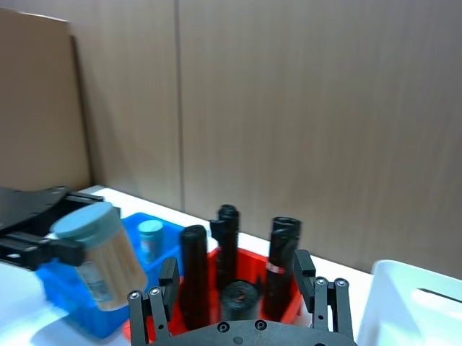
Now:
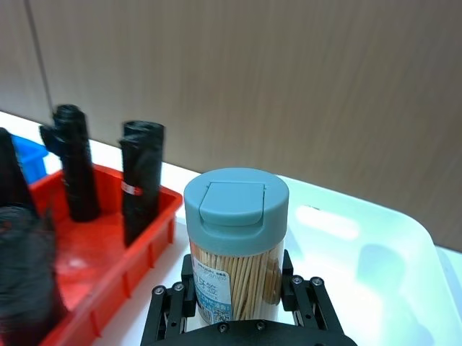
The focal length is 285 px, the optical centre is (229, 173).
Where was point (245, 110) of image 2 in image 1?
[350, 201]
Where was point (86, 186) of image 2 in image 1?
[232, 264]
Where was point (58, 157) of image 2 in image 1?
[217, 241]
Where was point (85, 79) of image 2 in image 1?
[214, 175]
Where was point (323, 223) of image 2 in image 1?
[442, 307]
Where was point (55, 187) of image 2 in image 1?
[210, 264]
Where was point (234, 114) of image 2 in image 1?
[340, 204]
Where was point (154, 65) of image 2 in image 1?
[272, 166]
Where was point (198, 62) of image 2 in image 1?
[309, 164]
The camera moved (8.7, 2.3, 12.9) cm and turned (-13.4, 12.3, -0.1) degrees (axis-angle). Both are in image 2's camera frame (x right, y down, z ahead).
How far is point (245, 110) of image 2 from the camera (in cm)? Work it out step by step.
Match in image 1: (350, 201)
Lens distortion: small
With the camera's turn undone = (350, 201) rotated by (13.4, -12.3, 0.1) degrees = (283, 134)
Shift in x = 283 - 245 = 38 px
Pixels from centre = 283 - 229 = 54 px
Depth = (focal length * move right - pixels from centre * move ahead) / shift = (285 * 8.7 - 54 * 12.9) / 38 = (2479.5 - 696.6) / 38 = 1782.9 / 38 = 46.9 cm
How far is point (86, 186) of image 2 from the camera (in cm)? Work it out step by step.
Match in image 1: (232, 264)
Lens distortion: small
With the camera's turn undone = (232, 264) rotated by (13.4, -12.3, 0.1) degrees = (171, 195)
Shift in x = 171 - 86 = 85 px
Pixels from centre = 171 - 229 = -58 px
Depth = (focal length * move right - pixels from centre * move ahead) / shift = (285 * 8.7 - (-58) * 12.9) / 85 = (2479.5 - (-748.2)) / 85 = 3227.7 / 85 = 38.0 cm
